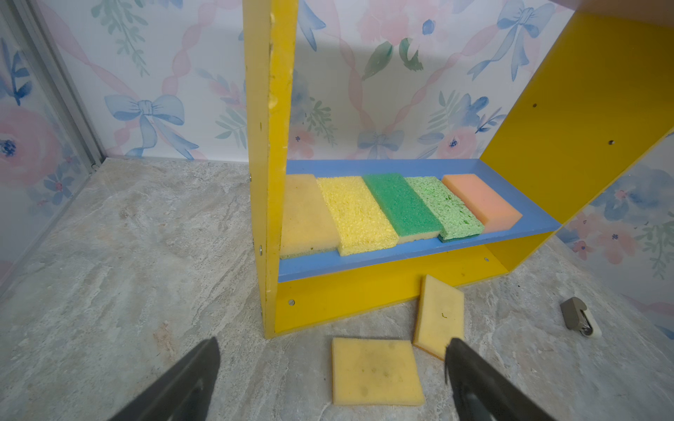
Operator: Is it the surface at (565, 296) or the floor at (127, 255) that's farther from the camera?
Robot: Looks like the surface at (565, 296).
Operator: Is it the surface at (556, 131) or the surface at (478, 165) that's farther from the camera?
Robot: Looks like the surface at (478, 165).
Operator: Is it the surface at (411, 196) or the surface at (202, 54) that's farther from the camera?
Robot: Looks like the surface at (202, 54).
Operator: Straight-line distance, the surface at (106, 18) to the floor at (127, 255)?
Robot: My estimate is 38.7cm.
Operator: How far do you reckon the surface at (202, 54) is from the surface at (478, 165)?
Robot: My estimate is 61.2cm.
